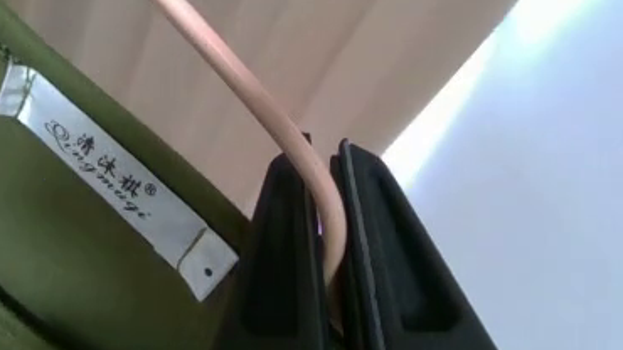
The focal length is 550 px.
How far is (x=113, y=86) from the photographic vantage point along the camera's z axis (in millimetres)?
900

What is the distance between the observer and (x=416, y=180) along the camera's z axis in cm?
108.2

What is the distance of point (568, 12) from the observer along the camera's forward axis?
86.2 cm

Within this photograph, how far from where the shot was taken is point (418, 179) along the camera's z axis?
3.555ft

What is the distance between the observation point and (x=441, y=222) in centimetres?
104.7

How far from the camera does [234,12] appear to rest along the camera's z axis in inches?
33.73

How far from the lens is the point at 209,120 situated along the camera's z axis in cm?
108.8

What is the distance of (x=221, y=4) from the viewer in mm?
839
